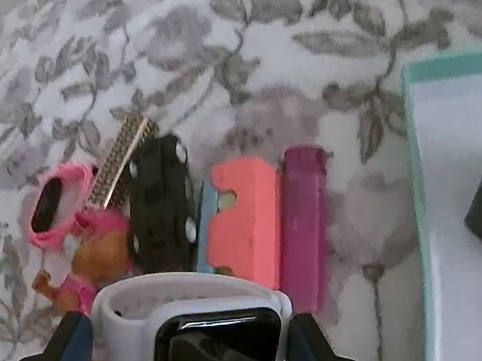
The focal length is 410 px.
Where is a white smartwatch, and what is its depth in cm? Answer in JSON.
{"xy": [196, 341], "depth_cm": 10.1}
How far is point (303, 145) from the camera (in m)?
0.204
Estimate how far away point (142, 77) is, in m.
0.290
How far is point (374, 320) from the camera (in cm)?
15.6
